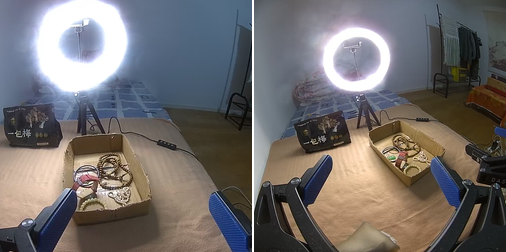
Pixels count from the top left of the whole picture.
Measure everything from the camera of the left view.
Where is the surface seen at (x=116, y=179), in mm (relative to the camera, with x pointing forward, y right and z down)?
(400, -26, 139)

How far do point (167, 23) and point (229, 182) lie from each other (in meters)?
1.679

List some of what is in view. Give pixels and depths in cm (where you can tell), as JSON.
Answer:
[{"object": "shallow cardboard box", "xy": [137, 167], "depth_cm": 38.4}, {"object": "tripod", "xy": [83, 114], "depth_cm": 51.7}, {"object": "brown bead necklace", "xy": [116, 167]}, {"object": "red-strapped watch", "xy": [85, 180], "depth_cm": 31.2}, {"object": "white bead string", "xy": [121, 195]}, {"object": "black printed bag", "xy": [31, 125], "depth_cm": 50.4}]

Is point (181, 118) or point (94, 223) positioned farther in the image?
point (181, 118)

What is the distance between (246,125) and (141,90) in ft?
4.850

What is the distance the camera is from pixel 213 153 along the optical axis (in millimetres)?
1119

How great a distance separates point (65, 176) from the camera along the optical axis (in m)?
0.331

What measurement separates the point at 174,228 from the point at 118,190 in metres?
0.160

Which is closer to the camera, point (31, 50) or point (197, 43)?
point (31, 50)

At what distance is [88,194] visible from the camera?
1.094 feet

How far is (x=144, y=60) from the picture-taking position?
169.0cm

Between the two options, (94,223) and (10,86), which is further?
(10,86)

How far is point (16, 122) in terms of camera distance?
49.6 cm

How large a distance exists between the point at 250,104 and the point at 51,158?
6.698 feet

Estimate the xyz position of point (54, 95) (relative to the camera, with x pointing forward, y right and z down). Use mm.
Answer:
(1150, -561, -250)

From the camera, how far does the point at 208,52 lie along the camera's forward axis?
164.0 centimetres

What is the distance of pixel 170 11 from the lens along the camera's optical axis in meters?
1.408

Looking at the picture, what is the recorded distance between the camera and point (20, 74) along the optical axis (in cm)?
95.5
